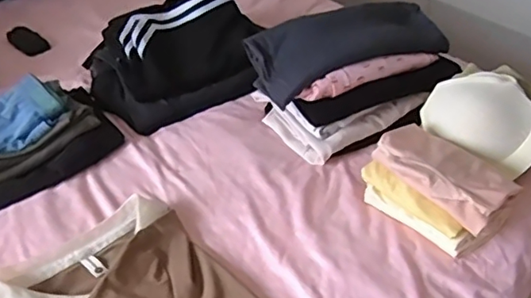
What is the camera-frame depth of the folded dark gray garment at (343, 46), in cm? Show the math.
Edges: (254, 85), (433, 22)
Physical size parallel to the image plane ≈ 31.1 cm
Size in pixels = √((433 − 254)² + (85 − 22)²) = 190 px
Focal length ≈ 550 px
Distance = focal length × physical size / size in pixels = 550 × 31.1 / 190 = 90.0 cm
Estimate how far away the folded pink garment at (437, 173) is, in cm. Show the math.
Edges: (391, 130), (496, 210)
Physical size parallel to the image plane ≈ 18.4 cm
Size in pixels = √((496 − 391)² + (210 − 130)²) = 132 px
Distance = focal length × physical size / size in pixels = 550 × 18.4 / 132 = 76.7 cm
